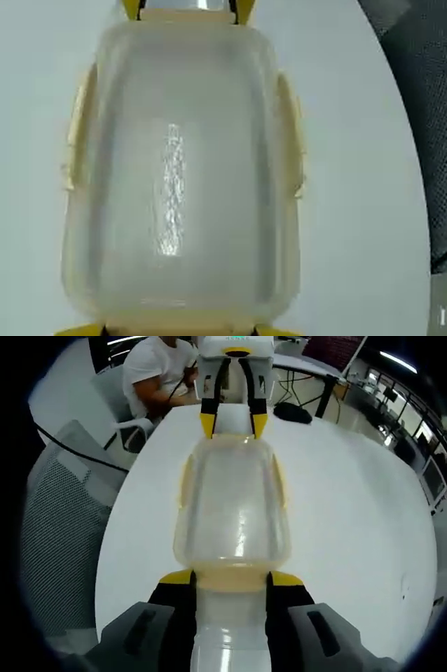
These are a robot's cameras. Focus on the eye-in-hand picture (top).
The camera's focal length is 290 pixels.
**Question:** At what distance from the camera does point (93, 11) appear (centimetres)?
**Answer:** Its depth is about 22.6 centimetres.

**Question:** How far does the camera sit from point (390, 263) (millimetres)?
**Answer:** Depth: 173 millimetres.

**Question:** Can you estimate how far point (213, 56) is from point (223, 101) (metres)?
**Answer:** Roughly 0.035 metres in a straight line.

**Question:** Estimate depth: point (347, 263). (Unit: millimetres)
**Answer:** It's roughly 168 millimetres from the lens.

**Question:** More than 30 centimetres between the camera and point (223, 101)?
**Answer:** No.

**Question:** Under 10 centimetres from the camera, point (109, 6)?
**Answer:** No.

